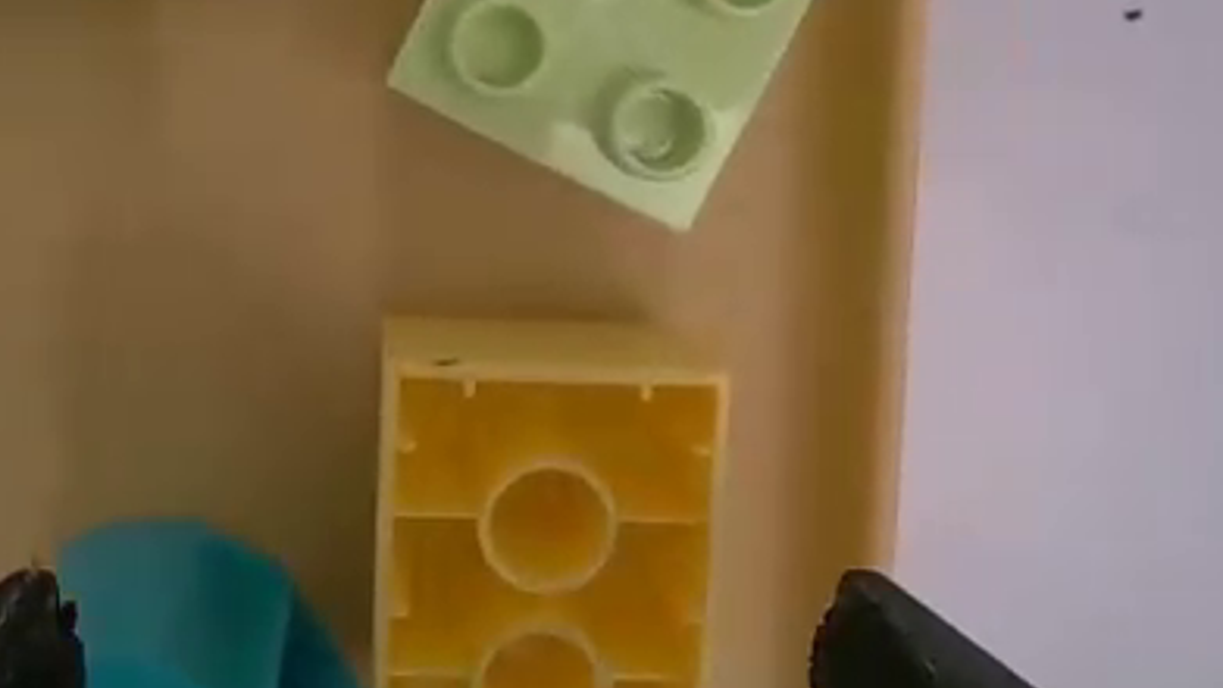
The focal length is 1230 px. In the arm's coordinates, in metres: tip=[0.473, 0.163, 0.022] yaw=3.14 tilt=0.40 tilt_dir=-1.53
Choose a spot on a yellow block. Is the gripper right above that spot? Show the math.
Yellow block: pixel (548, 448)
Going straight down, the gripper lands at: (443, 552)
Offset right in the picture ≈ 0.010 m
Offset up in the picture ≈ 0.010 m
Picture right, in the arm's axes = (cos(yaw), sin(yaw)) = (cos(3.14), sin(3.14)) = (-1.000, 0.002)
Picture up, in the arm's axes = (-sin(yaw), cos(yaw)) = (-0.002, -1.000)
Move = offset right × picture right + offset up × picture up = 0.010 × (-1.000, 0.002) + 0.010 × (-0.002, -1.000) = (-0.010, -0.010) m
New position = tip + move = (0.473, 0.163) + (-0.010, -0.010) = (0.463, 0.153) m
Length of the move = √((-0.010)² + (-0.010)²) = 0.014 m
Lined up (within 0.02 m)? 0.014 < 0.02, so yes
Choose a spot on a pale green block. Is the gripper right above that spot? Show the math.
Pale green block: pixel (617, 1)
Going straight down, the gripper lands at: (443, 552)
Offset right in the picture ≈ 0.017 m
Offset up in the picture ≈ 0.052 m
Picture right, in the arm's axes = (cos(yaw), sin(yaw)) = (cos(3.14), sin(3.14)) = (-1.000, 0.002)
Picture up, in the arm's axes = (-sin(yaw), cos(yaw)) = (-0.002, -1.000)
Move = offset right × picture right + offset up × picture up = 0.017 × (-1.000, 0.002) + 0.052 × (-0.002, -1.000) = (-0.017, -0.052) m
New position = tip + move = (0.473, 0.163) + (-0.017, -0.052) = (0.456, 0.111) m
Length of the move = √((-0.017)² + (-0.052)²) = 0.055 m
Lined up (within 0.02 m)? 0.055 ≥ 0.02, so no
